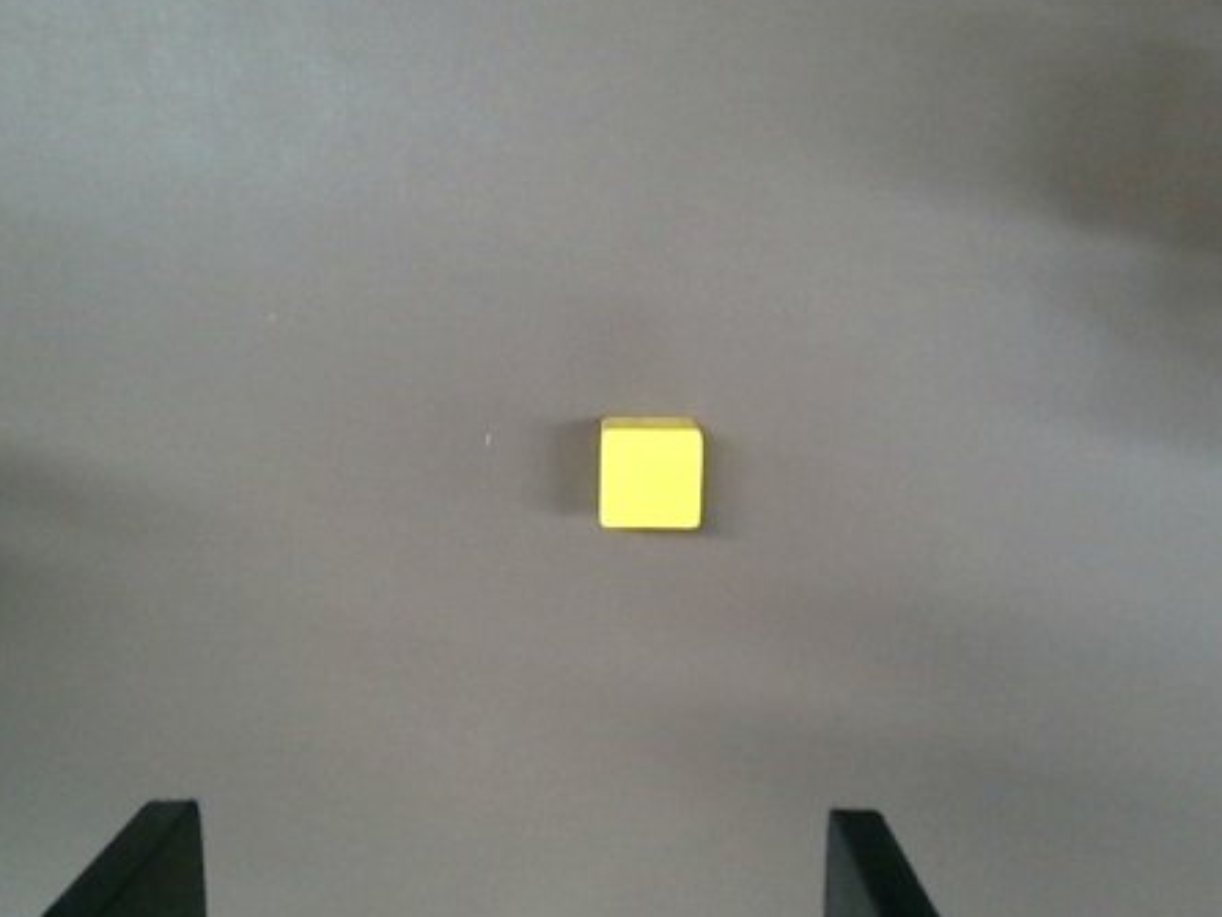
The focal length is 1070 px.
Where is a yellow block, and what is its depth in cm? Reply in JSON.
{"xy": [654, 473], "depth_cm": 51.9}
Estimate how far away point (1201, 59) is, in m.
0.537
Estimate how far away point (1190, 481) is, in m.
0.566
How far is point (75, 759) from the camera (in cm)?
59.9
